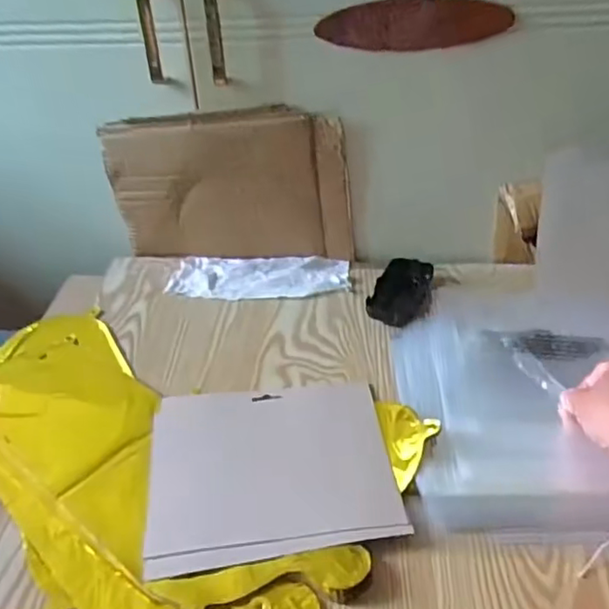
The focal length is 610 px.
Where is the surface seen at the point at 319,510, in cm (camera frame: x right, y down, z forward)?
(1.2, 16.2, 48.0)

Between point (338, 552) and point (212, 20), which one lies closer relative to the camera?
point (338, 552)

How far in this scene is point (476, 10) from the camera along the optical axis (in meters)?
0.61

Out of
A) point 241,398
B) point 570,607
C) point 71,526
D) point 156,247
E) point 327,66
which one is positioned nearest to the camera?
point 570,607

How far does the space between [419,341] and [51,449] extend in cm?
36.0

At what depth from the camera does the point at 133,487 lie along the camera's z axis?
0.50m

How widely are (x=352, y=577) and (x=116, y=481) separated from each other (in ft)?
0.69

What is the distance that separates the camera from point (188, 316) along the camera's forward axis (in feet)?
2.29

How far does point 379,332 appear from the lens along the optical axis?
64.9 centimetres

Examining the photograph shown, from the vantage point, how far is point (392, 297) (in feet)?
2.22

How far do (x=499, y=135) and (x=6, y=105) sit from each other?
70.3 centimetres

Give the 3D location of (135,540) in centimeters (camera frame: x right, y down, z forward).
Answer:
(-12.6, 17.7, 45.8)

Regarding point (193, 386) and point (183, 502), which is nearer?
point (183, 502)

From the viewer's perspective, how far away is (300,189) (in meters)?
0.74

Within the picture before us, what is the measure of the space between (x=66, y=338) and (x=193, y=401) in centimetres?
18.3

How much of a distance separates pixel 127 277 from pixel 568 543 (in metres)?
0.56

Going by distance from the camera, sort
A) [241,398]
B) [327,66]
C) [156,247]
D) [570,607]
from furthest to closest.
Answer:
1. [156,247]
2. [327,66]
3. [241,398]
4. [570,607]

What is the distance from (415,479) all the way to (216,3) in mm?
488

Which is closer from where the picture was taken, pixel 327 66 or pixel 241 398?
pixel 241 398

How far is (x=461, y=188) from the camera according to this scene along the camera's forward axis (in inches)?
29.67

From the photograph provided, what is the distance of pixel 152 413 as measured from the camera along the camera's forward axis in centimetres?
56.5

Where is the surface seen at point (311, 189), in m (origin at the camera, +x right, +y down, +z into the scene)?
(0.009, -0.138, 0.734)

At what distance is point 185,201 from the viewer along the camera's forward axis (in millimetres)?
768
